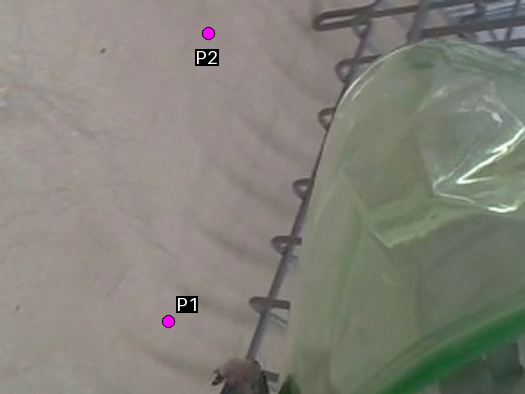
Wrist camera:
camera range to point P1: 32 centimetres.
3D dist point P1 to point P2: 14 centimetres.
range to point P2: 33 centimetres.
